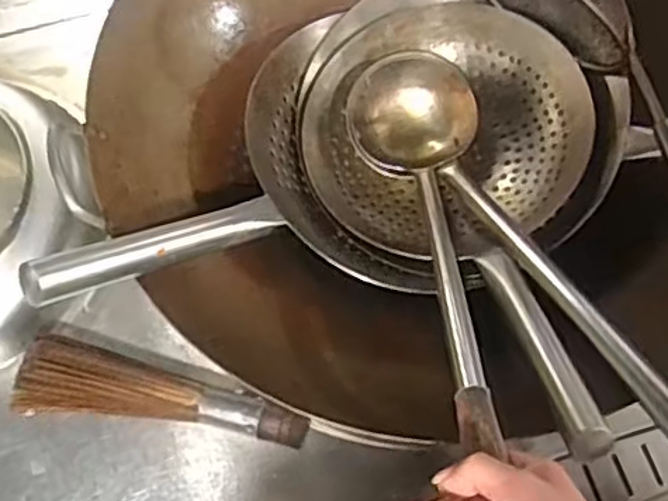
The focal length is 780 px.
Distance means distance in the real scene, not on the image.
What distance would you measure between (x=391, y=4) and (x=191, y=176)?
0.823ft

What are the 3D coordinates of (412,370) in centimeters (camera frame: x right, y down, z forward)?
(6.7, 10.3, 66.8)

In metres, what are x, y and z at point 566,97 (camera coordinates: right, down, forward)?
(0.229, -0.151, 0.764)

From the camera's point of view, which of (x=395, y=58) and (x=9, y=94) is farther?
(x=9, y=94)

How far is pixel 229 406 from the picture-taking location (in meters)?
0.734

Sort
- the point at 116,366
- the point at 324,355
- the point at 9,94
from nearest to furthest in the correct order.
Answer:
the point at 324,355 < the point at 116,366 < the point at 9,94

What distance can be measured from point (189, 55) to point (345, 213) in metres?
0.215

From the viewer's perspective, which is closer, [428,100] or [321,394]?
[321,394]

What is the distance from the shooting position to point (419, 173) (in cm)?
77.3

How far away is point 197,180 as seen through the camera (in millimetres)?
743

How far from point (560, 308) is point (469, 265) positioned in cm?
11.0

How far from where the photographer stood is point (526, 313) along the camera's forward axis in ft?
2.030

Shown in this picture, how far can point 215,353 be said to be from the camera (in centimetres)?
58.2

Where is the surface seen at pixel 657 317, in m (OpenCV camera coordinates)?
(0.316, 0.065, 0.753)

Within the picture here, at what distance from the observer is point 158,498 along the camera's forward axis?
0.740 m

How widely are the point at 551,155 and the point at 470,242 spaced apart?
11.9 cm

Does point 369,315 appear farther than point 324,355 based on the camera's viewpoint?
Yes

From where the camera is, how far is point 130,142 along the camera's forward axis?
0.694m

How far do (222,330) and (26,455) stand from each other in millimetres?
298

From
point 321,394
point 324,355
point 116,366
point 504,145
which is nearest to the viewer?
point 321,394

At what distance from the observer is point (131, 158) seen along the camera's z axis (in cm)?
69.1

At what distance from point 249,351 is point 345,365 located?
0.092m

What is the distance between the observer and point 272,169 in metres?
0.742
